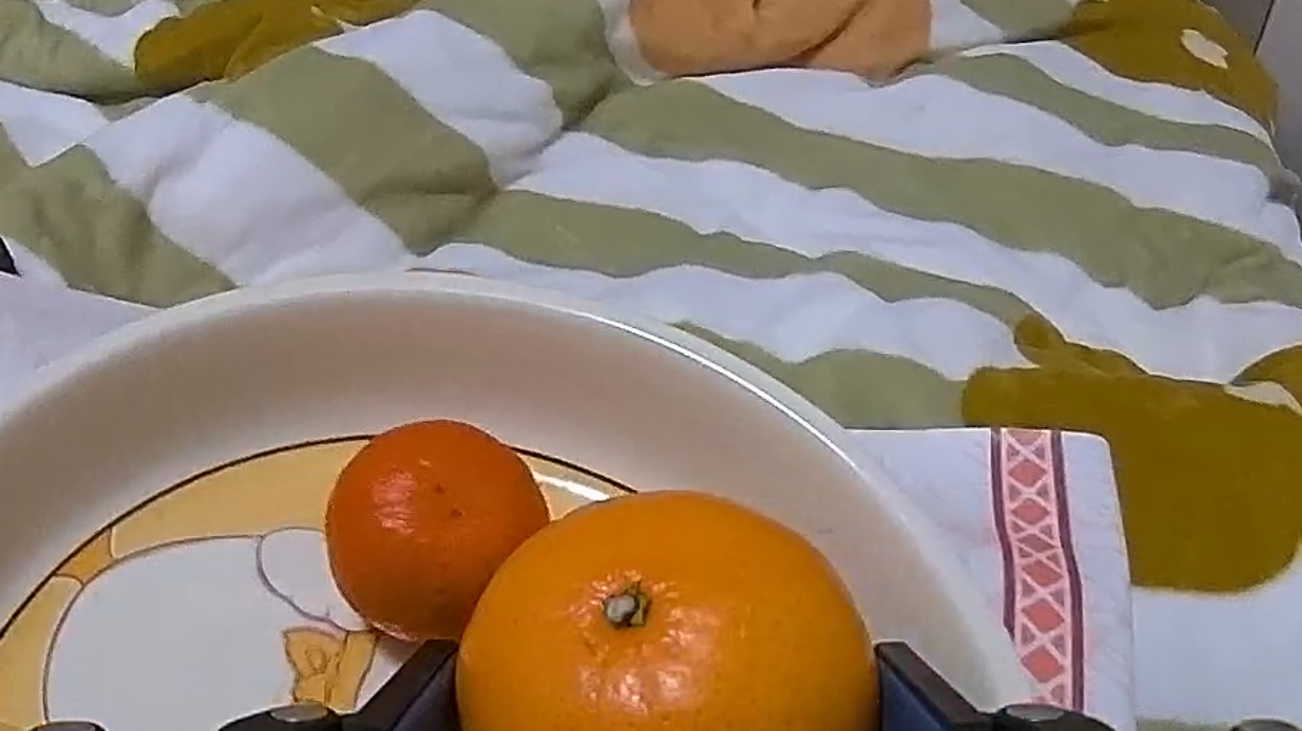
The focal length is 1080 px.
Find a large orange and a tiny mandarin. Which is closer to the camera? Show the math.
Large orange: at (663, 688), depth ≈ 11.4 cm
Tiny mandarin: at (432, 506), depth ≈ 16.6 cm
Depths: 11.4 < 16.6
Closer to the camera: large orange
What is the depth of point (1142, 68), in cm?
73.9
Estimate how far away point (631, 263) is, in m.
0.53
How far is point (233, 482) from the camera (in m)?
0.19
